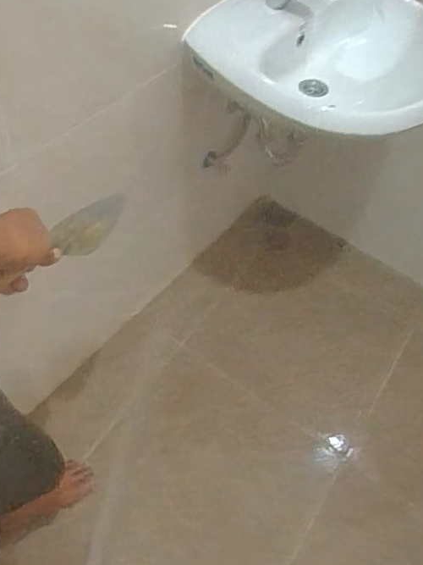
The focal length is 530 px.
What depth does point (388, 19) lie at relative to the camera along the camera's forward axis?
110.2 cm

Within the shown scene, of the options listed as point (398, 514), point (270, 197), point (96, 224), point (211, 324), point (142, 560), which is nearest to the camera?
point (96, 224)

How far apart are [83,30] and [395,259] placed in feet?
4.28

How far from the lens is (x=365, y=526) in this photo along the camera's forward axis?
1303mm

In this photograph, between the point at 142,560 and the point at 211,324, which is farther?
the point at 211,324

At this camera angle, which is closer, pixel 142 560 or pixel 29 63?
pixel 29 63

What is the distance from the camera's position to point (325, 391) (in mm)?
1403

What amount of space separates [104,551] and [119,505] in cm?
9.1

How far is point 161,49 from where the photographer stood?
0.97 meters

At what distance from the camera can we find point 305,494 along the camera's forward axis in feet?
4.11

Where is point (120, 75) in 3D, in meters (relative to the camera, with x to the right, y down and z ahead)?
(-0.162, -0.369, 0.902)

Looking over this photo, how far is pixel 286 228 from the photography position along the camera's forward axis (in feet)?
5.77

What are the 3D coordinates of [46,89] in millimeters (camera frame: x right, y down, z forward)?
(-258, -301, 783)

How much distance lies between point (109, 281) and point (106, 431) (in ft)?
1.20

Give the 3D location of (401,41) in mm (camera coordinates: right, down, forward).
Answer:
(397, -503, 1086)

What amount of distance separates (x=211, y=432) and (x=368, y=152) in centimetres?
96.5

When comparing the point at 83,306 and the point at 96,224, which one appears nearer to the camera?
the point at 96,224

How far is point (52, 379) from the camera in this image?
49.99 inches

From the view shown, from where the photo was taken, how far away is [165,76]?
39.19 inches

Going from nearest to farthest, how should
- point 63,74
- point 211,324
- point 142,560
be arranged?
point 63,74 → point 142,560 → point 211,324

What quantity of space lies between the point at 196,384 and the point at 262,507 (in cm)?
33.2

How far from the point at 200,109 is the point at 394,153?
0.73 m

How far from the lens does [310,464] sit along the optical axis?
1.30m
